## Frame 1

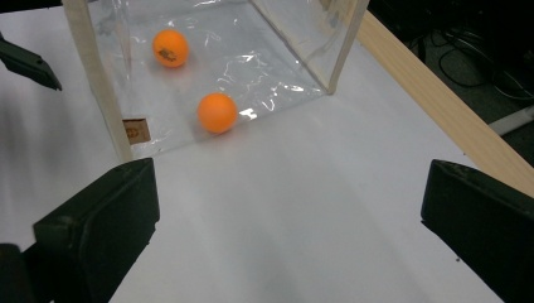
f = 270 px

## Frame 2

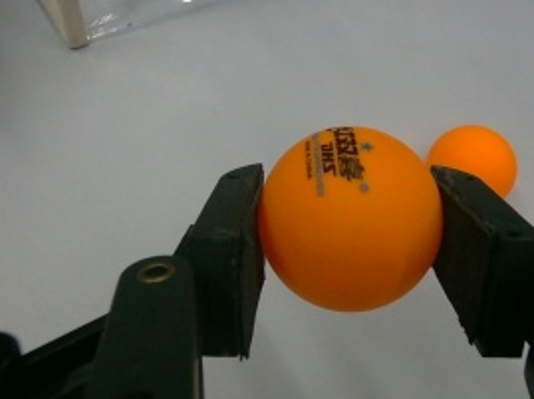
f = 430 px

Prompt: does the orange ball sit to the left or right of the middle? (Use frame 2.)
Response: right

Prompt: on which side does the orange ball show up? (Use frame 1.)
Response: left

